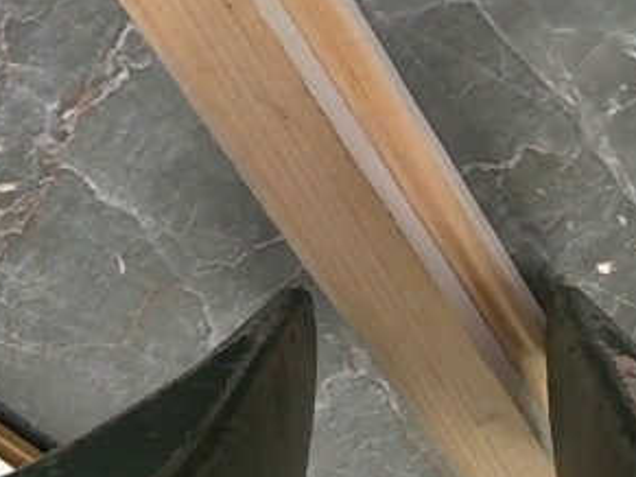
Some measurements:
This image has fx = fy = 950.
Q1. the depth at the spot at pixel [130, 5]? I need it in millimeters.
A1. Around 132 millimeters.

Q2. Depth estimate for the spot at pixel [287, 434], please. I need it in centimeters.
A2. Around 11.8 centimeters.

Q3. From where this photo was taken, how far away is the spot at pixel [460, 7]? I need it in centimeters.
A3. Around 12.8 centimeters.

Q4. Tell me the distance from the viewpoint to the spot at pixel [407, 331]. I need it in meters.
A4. Around 0.152 meters.

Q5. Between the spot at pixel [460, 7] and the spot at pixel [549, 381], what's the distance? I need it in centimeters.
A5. Around 5.5 centimeters.

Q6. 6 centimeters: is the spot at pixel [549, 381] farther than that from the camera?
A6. Yes.

